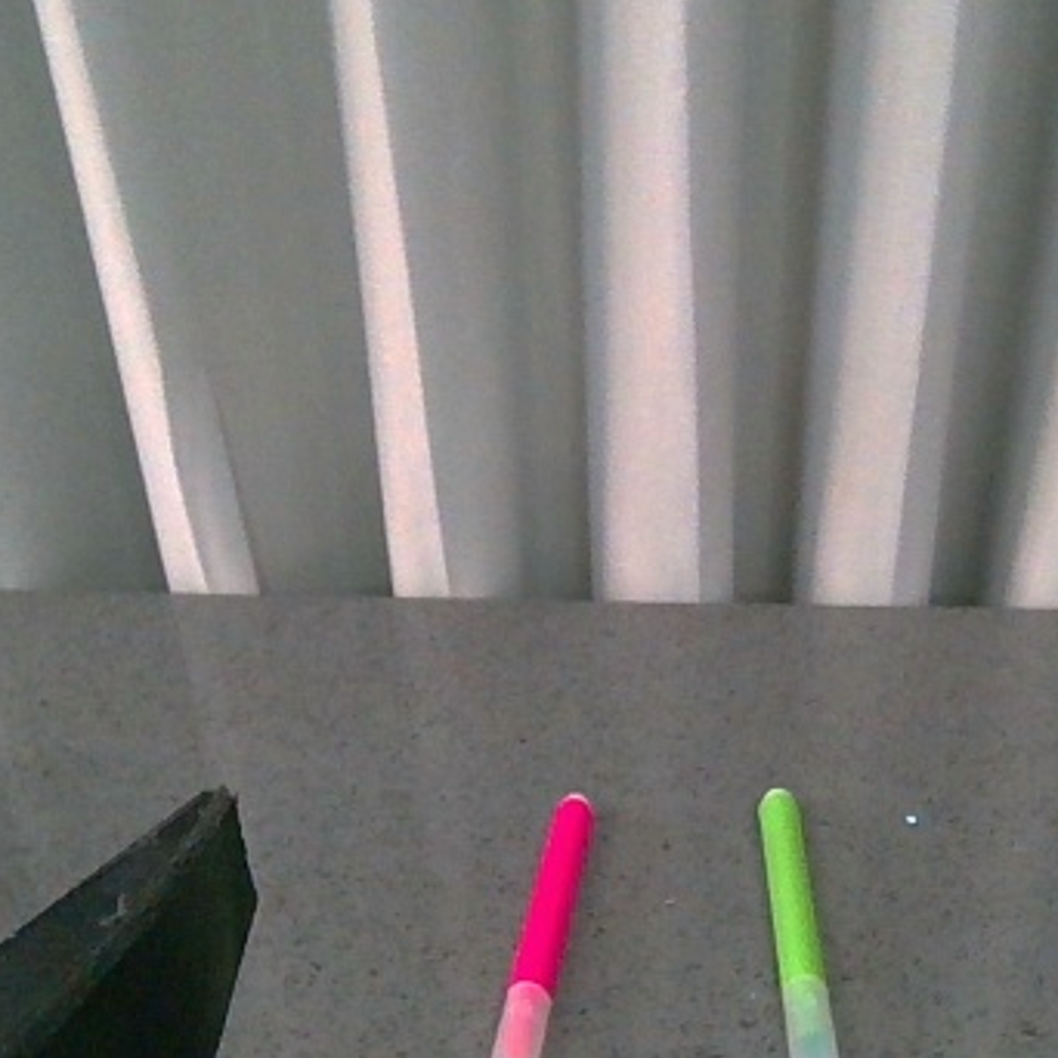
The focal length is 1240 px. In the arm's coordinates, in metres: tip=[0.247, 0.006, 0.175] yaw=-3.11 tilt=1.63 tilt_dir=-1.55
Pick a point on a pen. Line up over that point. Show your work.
Pen: pixel (546, 935)
Spot straight below the gripper: below the image
Offset right in the image ≈ -0.045 m
Offset up in the image ≈ 0.249 m
Image right, in the arm's axes = (cos(yaw), sin(yaw)) = (cos(-3.11), sin(-3.11)) = (-1.000, -0.032)
Image up, in the arm's axes = (-sin(yaw), cos(yaw)) = (0.032, -1.000)
Move = offset right × image right + offset up × image up = -0.045 × (-1.000, -0.032) + 0.249 × (0.032, -1.000) = (0.053, -0.248) m
Goal = tip + move = (0.247, 0.006) + (0.053, -0.248) = (0.300, -0.242) m
Length of the move = √(0.053² + (-0.248)²) = 0.254 m
Lined up already (within 0.02 m)? 0.254 ≥ 0.02, so no
